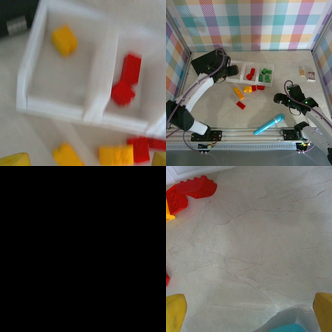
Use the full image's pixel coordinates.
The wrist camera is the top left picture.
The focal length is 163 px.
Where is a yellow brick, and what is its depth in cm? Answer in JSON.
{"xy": [64, 40], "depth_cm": 28.6}
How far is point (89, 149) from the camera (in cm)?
29.6
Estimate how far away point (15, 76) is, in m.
0.284
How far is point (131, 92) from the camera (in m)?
0.302
